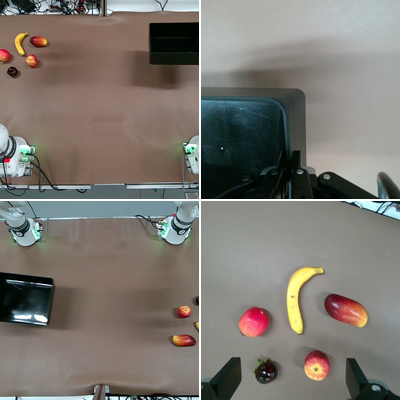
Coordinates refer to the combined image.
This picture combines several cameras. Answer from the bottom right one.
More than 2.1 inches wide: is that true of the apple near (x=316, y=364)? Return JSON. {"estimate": true}
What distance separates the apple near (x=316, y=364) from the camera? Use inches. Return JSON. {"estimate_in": 17.7}
